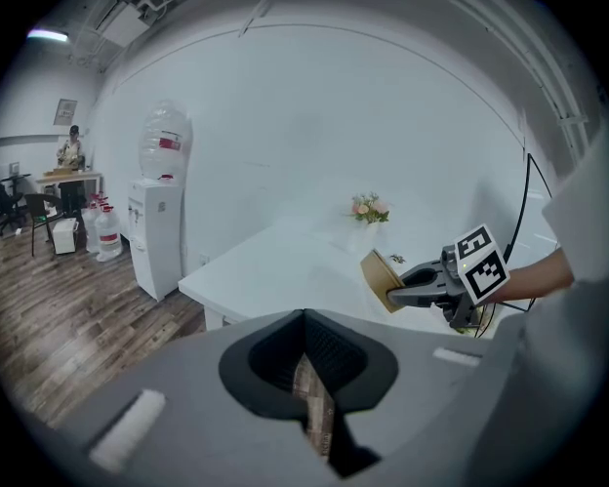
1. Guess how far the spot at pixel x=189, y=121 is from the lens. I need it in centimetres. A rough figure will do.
64 cm
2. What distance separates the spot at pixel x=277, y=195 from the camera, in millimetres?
750 mm
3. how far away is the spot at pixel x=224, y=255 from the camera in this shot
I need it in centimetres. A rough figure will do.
38 cm
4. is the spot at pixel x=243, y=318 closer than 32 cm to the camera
yes
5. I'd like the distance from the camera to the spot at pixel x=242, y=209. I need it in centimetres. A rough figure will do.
79 cm
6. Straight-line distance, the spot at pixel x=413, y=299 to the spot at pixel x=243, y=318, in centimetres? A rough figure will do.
29 cm
